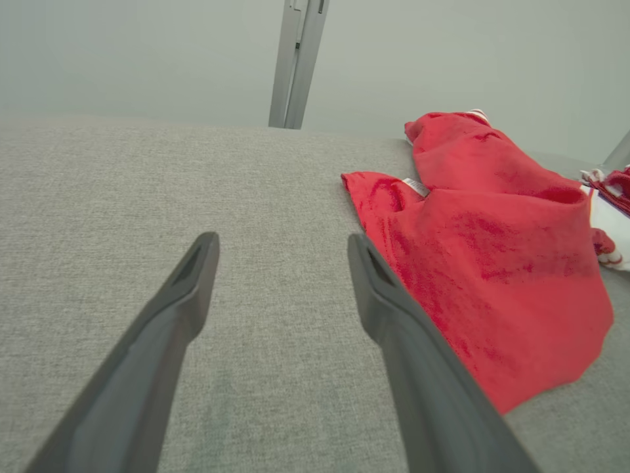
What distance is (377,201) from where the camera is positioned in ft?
0.90

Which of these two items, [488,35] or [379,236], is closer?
[379,236]

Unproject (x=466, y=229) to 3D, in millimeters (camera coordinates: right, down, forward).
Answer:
(88, -4, 198)

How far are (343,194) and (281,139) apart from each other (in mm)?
122

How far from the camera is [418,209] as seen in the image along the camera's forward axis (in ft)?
0.73

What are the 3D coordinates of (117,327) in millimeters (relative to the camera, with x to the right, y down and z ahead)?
(-97, 45, 147)

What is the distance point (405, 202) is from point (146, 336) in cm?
23.7

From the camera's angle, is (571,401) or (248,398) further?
(571,401)

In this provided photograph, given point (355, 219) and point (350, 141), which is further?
point (350, 141)

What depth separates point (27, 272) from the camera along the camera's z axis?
153 millimetres

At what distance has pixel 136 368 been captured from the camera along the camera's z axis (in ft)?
0.20

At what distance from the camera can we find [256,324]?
16.9 cm

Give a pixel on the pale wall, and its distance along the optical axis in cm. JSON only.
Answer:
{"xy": [50, 52], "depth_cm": 48.1}

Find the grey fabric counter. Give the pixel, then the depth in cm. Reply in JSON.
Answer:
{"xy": [18, 263], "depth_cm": 15.5}

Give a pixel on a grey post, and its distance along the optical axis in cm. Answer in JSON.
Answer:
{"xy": [297, 58], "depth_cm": 61.5}

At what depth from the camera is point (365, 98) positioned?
0.70 m

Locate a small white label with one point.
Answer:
(416, 187)

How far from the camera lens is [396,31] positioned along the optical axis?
62.6 centimetres

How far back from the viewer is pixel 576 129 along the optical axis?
91.7 centimetres

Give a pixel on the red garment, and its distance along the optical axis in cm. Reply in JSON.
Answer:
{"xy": [483, 263], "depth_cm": 19.6}

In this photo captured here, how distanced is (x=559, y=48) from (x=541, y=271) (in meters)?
0.81

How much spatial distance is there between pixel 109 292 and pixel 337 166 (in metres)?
0.23
